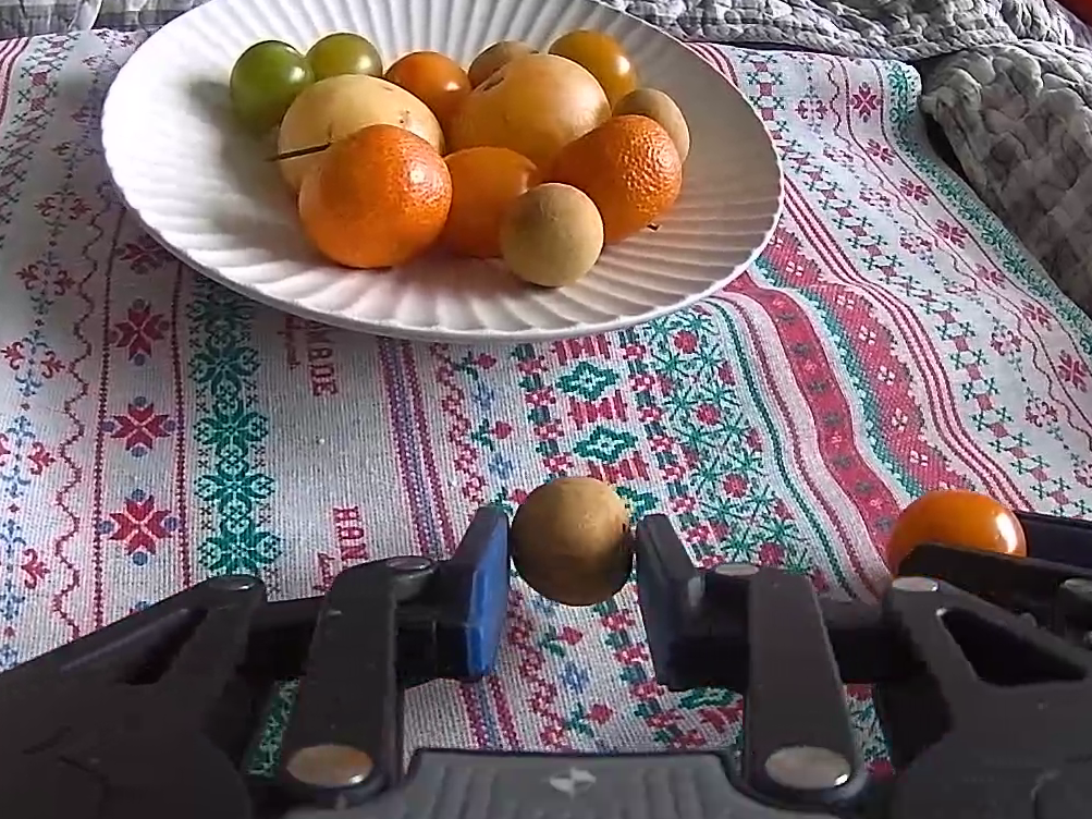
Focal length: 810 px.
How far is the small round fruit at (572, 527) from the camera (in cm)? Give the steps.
True size ≈ 2.4 cm
Edge pixels: (572, 477), (572, 606)
Apparent size = 606 - 477 = 129 px
Distance from the camera = focal length · true size / apparent size = 810 · 2.4 / 129 = 15.1 cm
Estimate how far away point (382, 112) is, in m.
0.217
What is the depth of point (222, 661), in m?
0.076
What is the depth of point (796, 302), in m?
0.248
